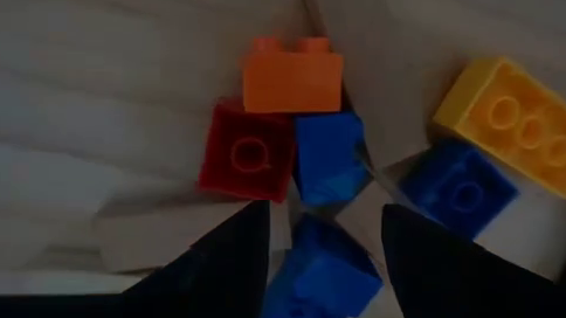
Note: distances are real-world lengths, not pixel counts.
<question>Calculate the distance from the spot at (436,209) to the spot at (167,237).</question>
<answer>4.4 inches.</answer>
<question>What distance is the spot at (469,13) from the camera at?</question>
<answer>6.1 inches.</answer>
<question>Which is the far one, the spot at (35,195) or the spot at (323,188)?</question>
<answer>The spot at (35,195).</answer>
